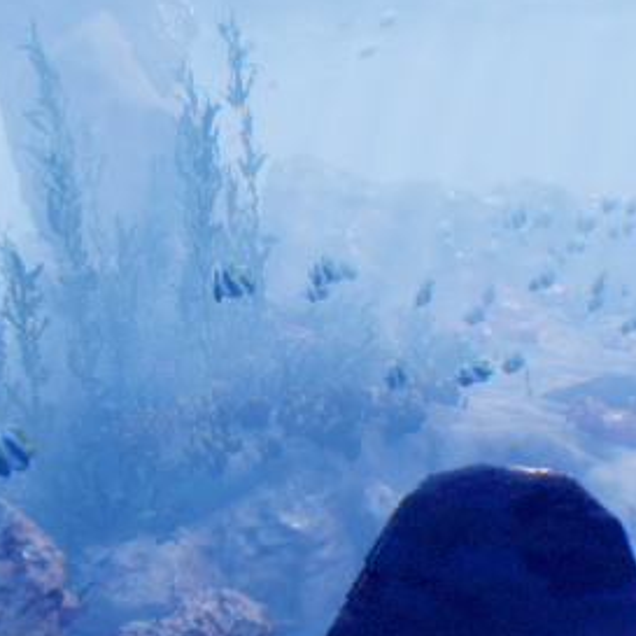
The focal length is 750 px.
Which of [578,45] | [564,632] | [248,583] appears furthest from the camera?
[578,45]

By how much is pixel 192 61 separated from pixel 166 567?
157 ft

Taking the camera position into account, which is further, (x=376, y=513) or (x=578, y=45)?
(x=578, y=45)

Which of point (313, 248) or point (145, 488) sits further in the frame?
point (313, 248)

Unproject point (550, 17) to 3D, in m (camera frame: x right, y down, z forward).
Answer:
(13.69, -18.09, 49.13)

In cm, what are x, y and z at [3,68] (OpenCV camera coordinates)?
(-1166, -912, 2658)

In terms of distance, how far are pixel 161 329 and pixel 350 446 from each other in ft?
31.8

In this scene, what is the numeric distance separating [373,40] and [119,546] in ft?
153

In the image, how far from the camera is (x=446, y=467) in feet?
44.1

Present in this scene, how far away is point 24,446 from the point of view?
6769 mm

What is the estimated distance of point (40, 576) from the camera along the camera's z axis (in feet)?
22.0

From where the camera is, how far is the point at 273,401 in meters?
15.1

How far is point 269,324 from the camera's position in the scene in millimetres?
18681

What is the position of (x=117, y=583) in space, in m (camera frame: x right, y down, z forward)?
(-2.73, 3.61, 9.61)

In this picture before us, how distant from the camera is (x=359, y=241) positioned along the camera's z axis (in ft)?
90.5

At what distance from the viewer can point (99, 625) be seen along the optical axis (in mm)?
9079

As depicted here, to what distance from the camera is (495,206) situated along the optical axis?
95.7ft

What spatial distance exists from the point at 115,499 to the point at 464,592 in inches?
314

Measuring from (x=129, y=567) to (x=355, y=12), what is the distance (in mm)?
36655

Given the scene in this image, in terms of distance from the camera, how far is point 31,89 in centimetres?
2453

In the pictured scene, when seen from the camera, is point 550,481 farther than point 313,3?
No

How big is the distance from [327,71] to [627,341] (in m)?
50.1

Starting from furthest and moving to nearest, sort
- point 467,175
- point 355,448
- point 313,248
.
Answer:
point 467,175 → point 313,248 → point 355,448
